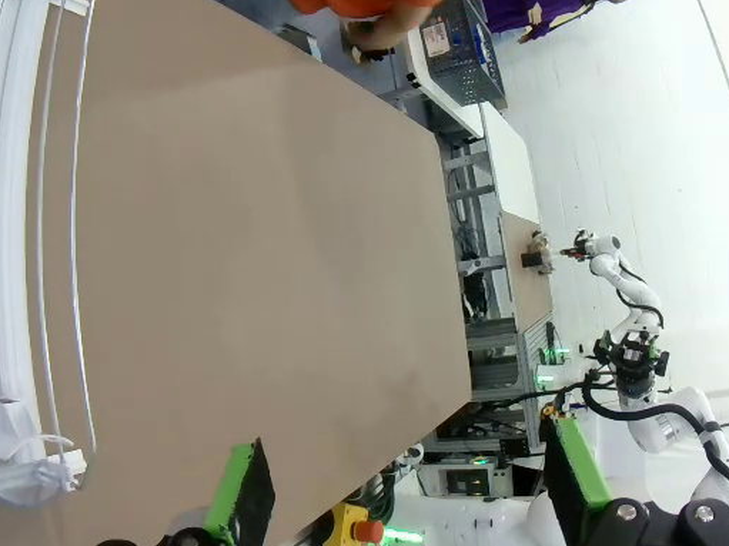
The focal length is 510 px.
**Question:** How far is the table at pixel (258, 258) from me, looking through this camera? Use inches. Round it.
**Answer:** The table at pixel (258, 258) sits about 21 inches away.

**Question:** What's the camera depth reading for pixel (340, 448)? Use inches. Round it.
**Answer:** Estimated at 24 inches.

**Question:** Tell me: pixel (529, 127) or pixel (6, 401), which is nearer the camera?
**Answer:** Pixel (6, 401) is nearer the lens.

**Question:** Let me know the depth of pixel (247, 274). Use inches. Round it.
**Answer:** Somewhere near 20 inches.

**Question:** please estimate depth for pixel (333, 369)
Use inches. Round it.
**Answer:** That's 25 inches.

